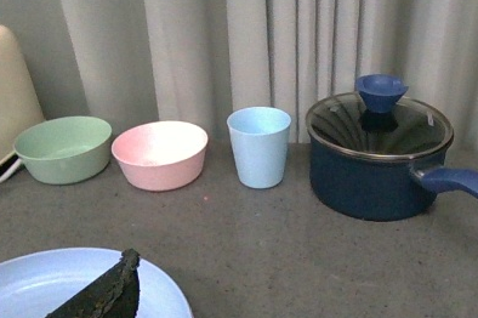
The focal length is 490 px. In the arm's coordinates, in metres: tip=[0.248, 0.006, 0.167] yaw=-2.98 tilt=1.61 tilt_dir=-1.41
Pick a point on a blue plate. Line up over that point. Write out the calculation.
Blue plate: pixel (1, 317)
Going straight down, the gripper lands: below the image
Error right in the image ≈ -0.264 m
Error up in the image ≈ 0.219 m
Image right, in the arm's axes = (cos(yaw), sin(yaw)) = (cos(-2.98), sin(-2.98)) = (-0.987, -0.161)
Image up, in the arm's axes = (-sin(yaw), cos(yaw)) = (0.161, -0.987)
Move = error right · image right + error up · image up = -0.264 · (-0.987, -0.161) + 0.219 · (0.161, -0.987) = (0.296, -0.174) m
New position = tip + move = (0.248, 0.006) + (0.296, -0.174) = (0.544, -0.168) m
Distance to move = √(0.296² + (-0.174)²) = 0.343 m
Lined up to begin with (within 0.02 m)? 0.343 ≥ 0.02, so no
